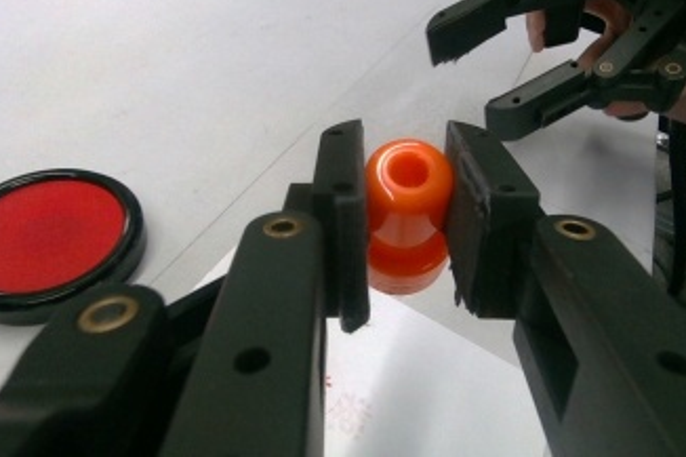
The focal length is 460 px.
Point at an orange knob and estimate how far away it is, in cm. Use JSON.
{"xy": [407, 167], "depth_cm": 10.0}
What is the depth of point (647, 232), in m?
0.258
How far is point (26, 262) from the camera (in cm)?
16.9
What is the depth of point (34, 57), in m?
0.264
